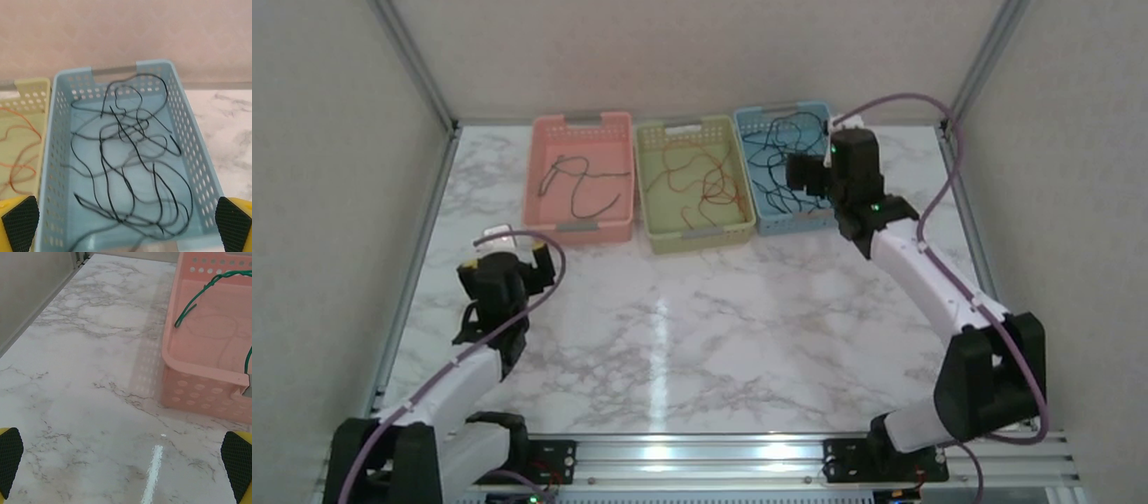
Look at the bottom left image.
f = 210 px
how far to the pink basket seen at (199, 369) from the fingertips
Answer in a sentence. The gap is 3in.
